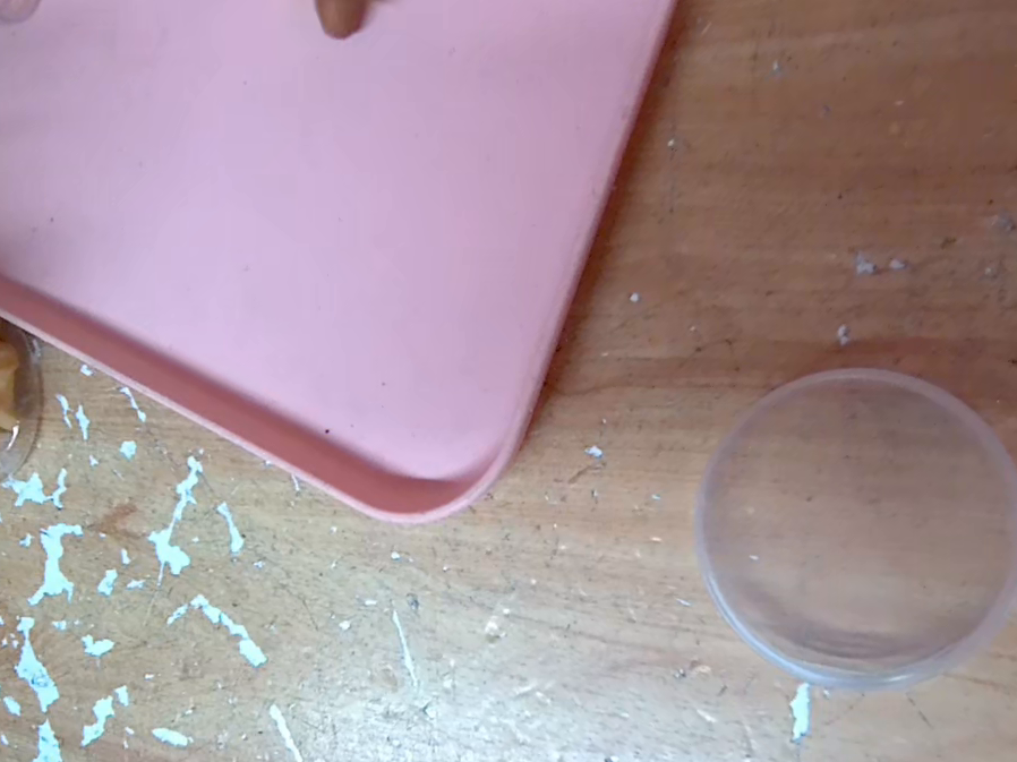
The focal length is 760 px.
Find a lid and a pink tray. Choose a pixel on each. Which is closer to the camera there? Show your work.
Lid: at (866, 498), depth ≈ 16.8 cm
Pink tray: at (284, 220), depth ≈ 21.8 cm
Compare the depths: 16.8 < 21.8
Closer to the camera: lid
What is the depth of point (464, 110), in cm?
19.5
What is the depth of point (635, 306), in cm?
18.4
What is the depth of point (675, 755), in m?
0.188
